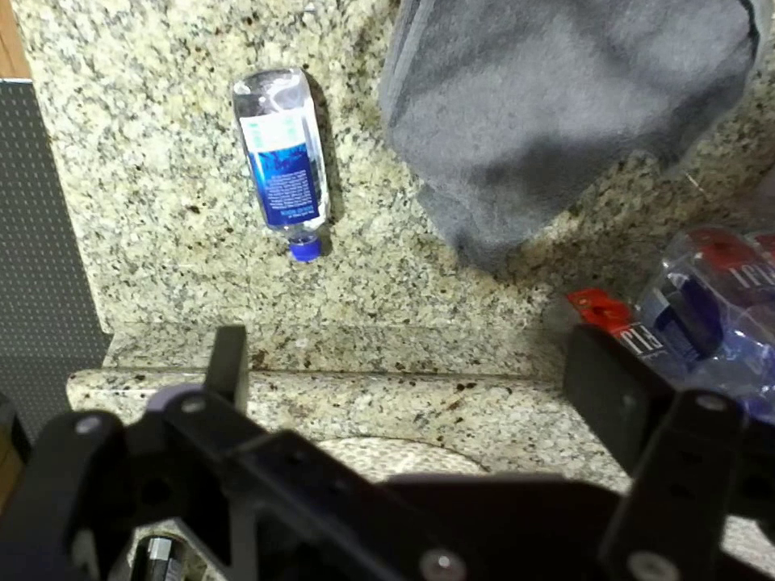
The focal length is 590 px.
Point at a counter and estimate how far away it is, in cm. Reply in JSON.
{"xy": [152, 162], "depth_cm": 56.8}
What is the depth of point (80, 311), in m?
1.837
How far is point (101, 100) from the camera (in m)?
0.531
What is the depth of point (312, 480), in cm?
8.7
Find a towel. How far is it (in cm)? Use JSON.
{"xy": [551, 114], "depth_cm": 47.9}
